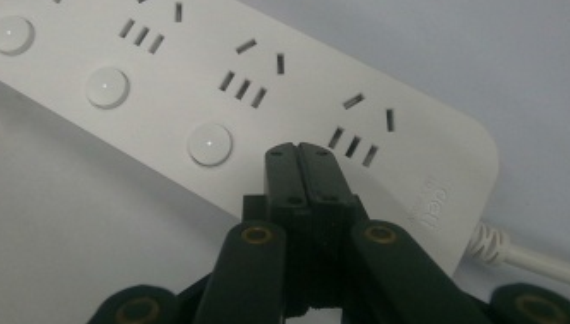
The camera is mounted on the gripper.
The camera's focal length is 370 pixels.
* **farther target (the spot at <374, 7>, the spot at <130, 110>):** the spot at <374, 7>
* **point-to-point distance the spot at <485, 131>–the spot at <55, 302>:** 17.0 cm
* **white power strip position in the image:** <153, 66>
